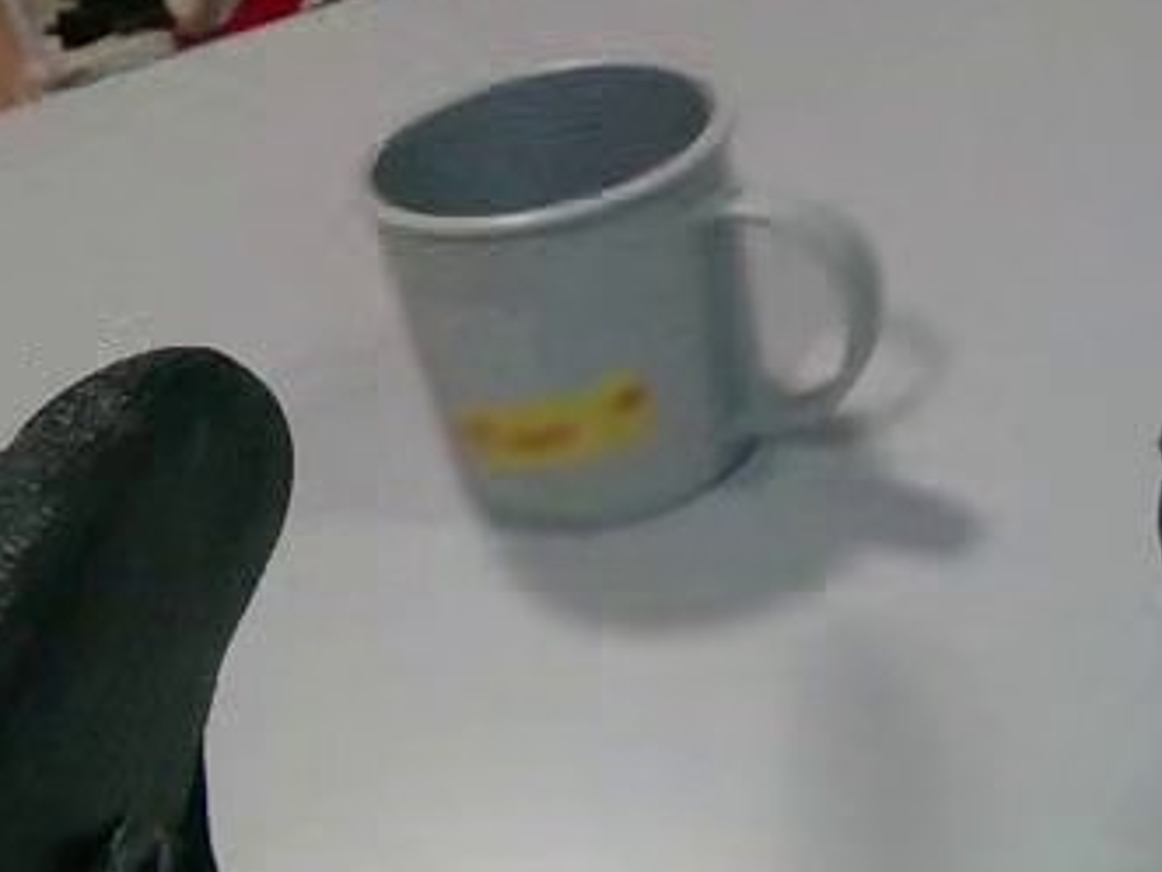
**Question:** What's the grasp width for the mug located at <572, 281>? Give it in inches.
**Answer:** 3.6 inches

